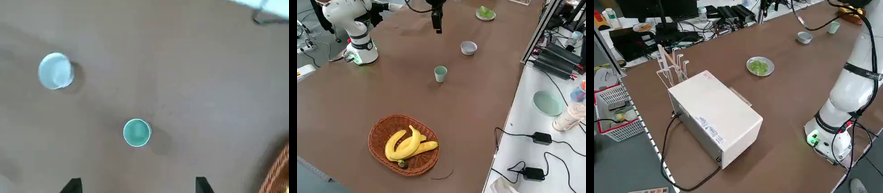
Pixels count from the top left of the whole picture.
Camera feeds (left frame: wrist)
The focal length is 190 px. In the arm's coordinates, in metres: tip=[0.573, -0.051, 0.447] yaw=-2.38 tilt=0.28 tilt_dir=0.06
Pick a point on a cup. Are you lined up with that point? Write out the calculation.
Cup: at (136, 132)
Going straight down, the gripper lands at: (180, 137)
Gap right in the picture ≈ -0.133 m
Gap up in the picture ≈ 0.016 m
Picture right, in the arm's axes = (cos(yaw), sin(yaw)) = (cos(-2.38), sin(-2.38)) = (-0.724, -0.690)
Picture up, in the arm's axes = (-sin(yaw), cos(yaw)) = (0.690, -0.724)
Move = gap right · picture right + gap up · picture up = -0.133 · (-0.724, -0.690) + 0.016 · (0.690, -0.724) = (0.107, 0.080) m
Target = tip + move = (0.573, -0.051) + (0.107, 0.080) = (0.680, 0.029) m
Distance to move = √(0.107² + 0.080²) = 0.134 m
Lined up (within 0.02 m)? 0.134 ≥ 0.02, so no
